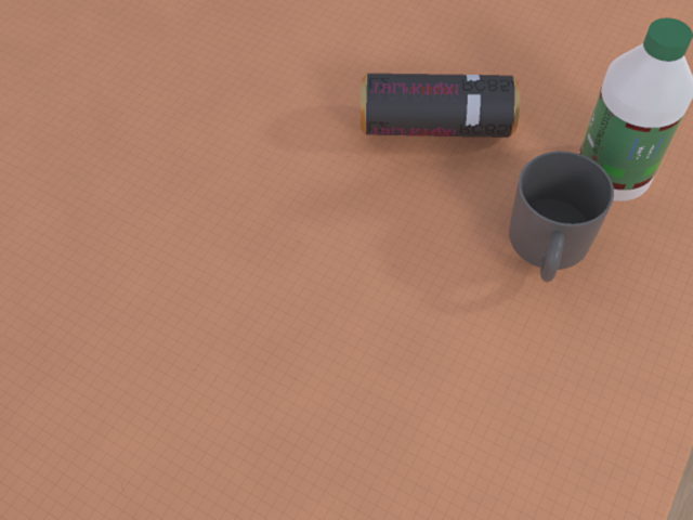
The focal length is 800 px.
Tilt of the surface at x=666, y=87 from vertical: 32 degrees
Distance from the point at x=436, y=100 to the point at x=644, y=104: 6.6 in
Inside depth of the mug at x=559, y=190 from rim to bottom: 2.3 in
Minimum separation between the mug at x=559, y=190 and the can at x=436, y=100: 2.3 in
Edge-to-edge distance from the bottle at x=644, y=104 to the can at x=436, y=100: 2.2 in
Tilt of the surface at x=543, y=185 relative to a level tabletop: 88 degrees
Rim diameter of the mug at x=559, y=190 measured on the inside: 2.6 in
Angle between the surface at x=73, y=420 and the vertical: 90 degrees
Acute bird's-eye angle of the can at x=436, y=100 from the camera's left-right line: 3 degrees
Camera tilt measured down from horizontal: 58 degrees
